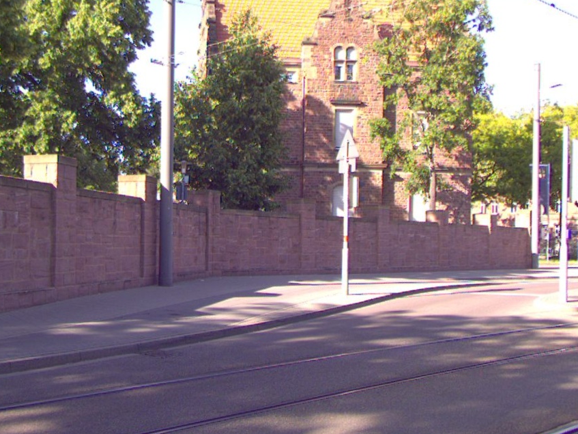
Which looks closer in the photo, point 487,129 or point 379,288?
point 379,288

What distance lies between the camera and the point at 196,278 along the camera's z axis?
18117mm

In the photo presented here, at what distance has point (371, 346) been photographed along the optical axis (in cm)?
967

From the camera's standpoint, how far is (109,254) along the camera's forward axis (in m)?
14.7

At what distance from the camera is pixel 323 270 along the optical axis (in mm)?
24302

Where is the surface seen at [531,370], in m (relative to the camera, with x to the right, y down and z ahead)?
(2.75, 1.71, 8.32)

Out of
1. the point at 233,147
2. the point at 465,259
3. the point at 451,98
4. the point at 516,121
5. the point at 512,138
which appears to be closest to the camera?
the point at 233,147

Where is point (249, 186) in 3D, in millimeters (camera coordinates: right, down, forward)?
(-1513, -1086, 25302)

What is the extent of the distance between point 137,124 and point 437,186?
2175 centimetres

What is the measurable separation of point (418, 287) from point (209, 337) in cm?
1190

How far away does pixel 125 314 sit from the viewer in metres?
10.9

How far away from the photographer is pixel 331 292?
16.8 metres

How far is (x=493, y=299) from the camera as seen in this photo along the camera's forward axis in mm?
16911

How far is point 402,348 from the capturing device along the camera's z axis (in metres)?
9.55

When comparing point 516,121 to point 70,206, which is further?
point 516,121

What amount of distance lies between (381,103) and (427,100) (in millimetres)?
2568

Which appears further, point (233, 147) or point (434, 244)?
point (434, 244)

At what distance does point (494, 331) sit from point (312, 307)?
3.57 m

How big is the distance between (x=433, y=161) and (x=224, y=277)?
3021cm

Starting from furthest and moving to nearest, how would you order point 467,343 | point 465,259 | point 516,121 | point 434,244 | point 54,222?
1. point 516,121
2. point 465,259
3. point 434,244
4. point 54,222
5. point 467,343

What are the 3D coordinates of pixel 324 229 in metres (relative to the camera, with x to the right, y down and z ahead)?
(1.24, 0.48, 25.95)

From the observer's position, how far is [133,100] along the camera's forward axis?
31.9m

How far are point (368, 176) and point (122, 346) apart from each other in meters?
37.5
